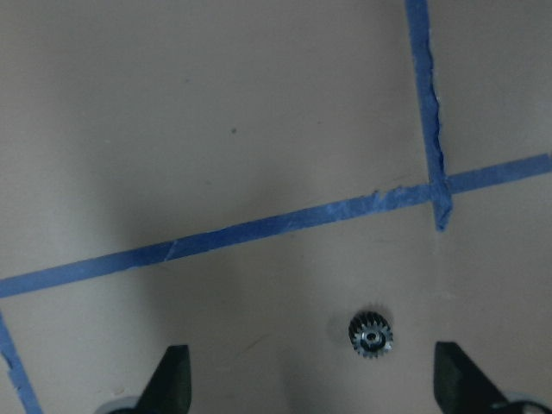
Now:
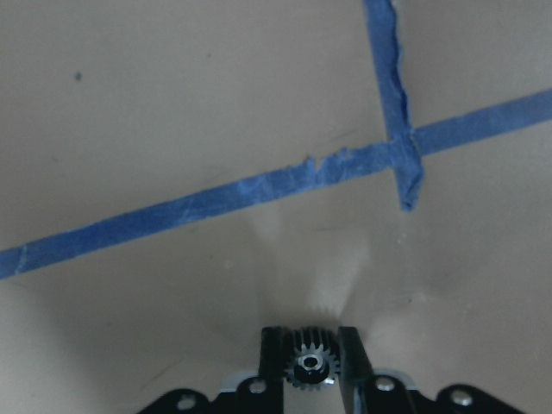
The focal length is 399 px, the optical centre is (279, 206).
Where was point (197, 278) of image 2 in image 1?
[290, 271]
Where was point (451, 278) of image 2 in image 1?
[469, 282]
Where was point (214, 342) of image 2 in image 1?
[296, 320]
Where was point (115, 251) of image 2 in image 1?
[237, 248]
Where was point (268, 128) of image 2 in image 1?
[351, 170]
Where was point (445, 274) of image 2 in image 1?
[465, 279]
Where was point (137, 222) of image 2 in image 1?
[255, 228]
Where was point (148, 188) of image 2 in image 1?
[267, 205]
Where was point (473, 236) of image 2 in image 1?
[485, 252]
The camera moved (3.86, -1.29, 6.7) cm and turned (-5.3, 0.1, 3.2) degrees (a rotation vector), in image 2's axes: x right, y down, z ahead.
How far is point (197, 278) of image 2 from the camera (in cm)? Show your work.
Same point in image 1: (290, 271)
Lens distortion: small
Without the rotation = (290, 271) rotated by (5.3, -0.1, -3.2) degrees = (292, 233)
Parallax in x = 292 - 197 = 95 px
Pixels from centre = 292 - 279 = 13 px
Depth = (focal length * move right - pixels from centre * move ahead) / parallax = (399 * 3.86 - 13 * 6.7) / 95 = (1540.14 - 87.1) / 95 = 1453.04 / 95 = 15.3 cm
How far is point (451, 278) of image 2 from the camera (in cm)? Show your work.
Same point in image 1: (469, 282)
Lens distortion: small
Without the rotation = (469, 282) rotated by (5.3, -0.1, -3.2) degrees = (469, 234)
Parallax in y = 234 - 278 = -44 px
Pixels from centre = 234 - 206 = 28 px
Depth = (focal length * move down - pixels from centre * move ahead) / parallax = (399 * (-1.29) - 28 * 6.7) / (-44) = (-514.71 - 187.6) / (-44) = -702.31 / (-44) = 16.0 cm
